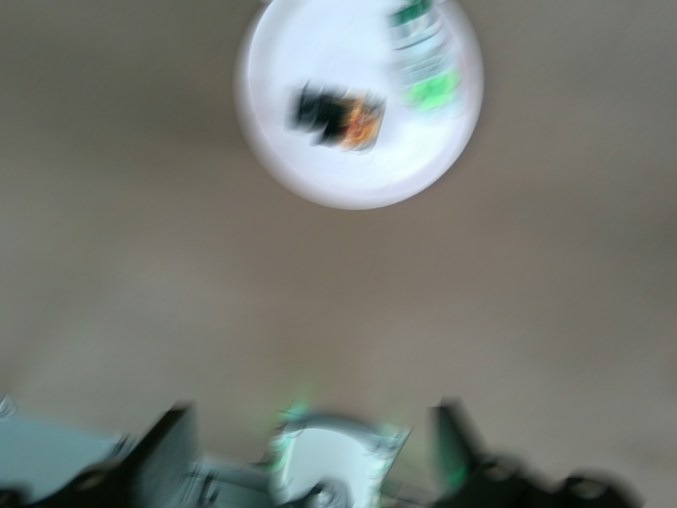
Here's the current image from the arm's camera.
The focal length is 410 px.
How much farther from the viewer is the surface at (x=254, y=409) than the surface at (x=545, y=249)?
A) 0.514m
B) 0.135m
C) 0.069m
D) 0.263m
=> D
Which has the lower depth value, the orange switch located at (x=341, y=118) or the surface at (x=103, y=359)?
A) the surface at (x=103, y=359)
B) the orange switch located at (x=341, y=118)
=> B
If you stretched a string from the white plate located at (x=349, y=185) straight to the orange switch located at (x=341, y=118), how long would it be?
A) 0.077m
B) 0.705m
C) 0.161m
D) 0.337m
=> A
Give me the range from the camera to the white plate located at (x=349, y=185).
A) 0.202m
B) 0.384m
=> B
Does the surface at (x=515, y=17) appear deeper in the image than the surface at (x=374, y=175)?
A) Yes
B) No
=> B
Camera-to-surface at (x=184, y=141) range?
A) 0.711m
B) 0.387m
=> B
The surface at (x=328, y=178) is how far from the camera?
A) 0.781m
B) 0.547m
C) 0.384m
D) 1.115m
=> C
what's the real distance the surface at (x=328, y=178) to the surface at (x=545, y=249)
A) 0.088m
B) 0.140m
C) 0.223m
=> C
